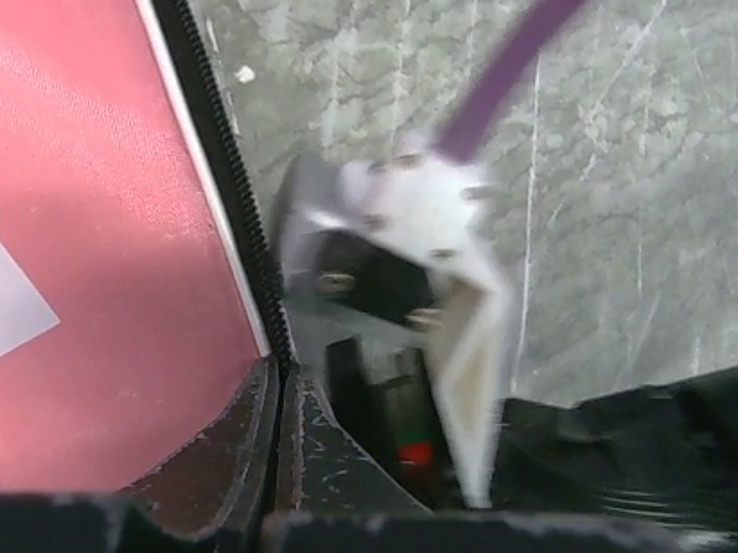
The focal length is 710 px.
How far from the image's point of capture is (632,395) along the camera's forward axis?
186 mm

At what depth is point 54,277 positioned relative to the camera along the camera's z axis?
18.7 cm

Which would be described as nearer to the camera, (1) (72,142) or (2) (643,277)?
(1) (72,142)

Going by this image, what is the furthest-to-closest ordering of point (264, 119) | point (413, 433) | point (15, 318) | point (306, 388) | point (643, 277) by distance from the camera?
point (643, 277) > point (264, 119) > point (15, 318) > point (413, 433) > point (306, 388)

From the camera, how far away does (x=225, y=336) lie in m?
0.193

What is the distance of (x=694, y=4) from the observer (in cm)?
38.7

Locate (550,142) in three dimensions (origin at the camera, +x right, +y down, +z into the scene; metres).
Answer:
(0.082, -0.061, 0.328)

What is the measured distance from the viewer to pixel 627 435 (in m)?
0.172

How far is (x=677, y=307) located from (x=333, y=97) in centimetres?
22.1

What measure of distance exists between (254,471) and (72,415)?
0.126m

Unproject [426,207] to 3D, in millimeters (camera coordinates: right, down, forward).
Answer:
(11, -13, 136)

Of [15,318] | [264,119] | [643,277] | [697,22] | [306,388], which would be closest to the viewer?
[306,388]

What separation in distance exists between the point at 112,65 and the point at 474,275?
0.112 meters

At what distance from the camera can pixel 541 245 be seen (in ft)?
1.063

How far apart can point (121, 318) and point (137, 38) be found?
0.246 ft

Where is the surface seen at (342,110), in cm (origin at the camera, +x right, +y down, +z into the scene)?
(-1.1, -6.3, 27.0)

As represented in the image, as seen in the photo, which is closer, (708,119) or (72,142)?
(72,142)

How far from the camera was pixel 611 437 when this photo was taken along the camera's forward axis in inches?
6.80

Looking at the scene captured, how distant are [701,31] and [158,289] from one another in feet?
1.103

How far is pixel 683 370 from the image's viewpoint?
14.82 inches

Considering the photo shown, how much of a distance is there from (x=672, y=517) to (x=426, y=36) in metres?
0.206

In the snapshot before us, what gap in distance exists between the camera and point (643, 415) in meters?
0.176

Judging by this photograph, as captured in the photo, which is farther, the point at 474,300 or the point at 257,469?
the point at 474,300
